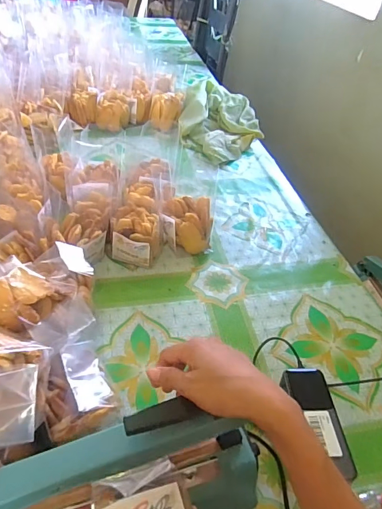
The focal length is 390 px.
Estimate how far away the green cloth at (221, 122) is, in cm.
113.2
